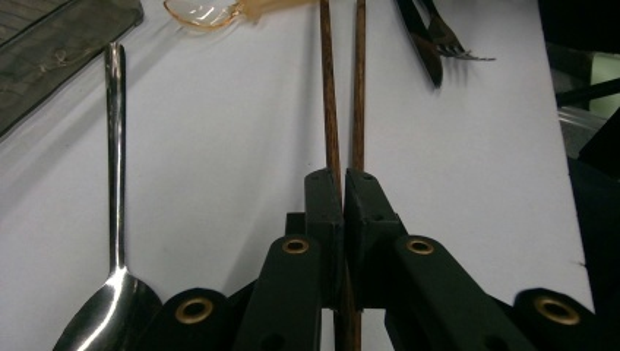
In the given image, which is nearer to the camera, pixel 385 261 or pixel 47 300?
pixel 385 261

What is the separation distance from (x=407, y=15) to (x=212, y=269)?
0.210m

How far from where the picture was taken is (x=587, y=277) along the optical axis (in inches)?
5.47

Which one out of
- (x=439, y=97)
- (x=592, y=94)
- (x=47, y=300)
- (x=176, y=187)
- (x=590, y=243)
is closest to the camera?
(x=47, y=300)

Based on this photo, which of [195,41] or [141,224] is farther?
[195,41]

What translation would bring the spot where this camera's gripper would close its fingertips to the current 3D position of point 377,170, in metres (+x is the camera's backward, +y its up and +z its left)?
(-0.044, 0.010, -0.024)

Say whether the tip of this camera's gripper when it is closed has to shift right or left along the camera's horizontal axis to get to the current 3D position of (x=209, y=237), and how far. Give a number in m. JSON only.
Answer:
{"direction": "left", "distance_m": 0.051}

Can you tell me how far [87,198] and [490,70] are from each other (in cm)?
24.2

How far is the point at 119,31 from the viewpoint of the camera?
185mm

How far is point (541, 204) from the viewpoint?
157 millimetres

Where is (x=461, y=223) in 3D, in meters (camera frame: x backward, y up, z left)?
(-0.147, -0.022, -0.070)

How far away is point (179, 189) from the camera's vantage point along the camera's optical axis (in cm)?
14.1

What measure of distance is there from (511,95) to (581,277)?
11.3cm

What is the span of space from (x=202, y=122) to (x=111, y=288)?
8.6cm

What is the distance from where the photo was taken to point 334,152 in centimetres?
15.8

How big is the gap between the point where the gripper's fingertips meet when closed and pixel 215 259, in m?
0.055

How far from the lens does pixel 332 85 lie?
0.185 meters

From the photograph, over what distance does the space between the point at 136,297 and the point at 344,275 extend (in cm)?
7.6

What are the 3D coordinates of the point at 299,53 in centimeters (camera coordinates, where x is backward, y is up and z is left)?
(-20.1, 7.7, 0.7)

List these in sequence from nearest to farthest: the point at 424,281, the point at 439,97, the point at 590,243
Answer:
the point at 424,281 → the point at 439,97 → the point at 590,243

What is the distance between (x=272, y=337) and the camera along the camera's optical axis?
0.049m

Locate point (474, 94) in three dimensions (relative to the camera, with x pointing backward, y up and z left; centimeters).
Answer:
(-19.6, 5.1, -10.2)

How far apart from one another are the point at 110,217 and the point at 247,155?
0.209ft

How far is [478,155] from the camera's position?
0.170 m

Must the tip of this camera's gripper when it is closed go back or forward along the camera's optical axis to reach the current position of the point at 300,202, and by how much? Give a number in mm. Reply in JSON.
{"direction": "forward", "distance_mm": 30}

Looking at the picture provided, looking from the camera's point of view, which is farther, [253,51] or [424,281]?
[253,51]

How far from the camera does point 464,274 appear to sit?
0.203ft
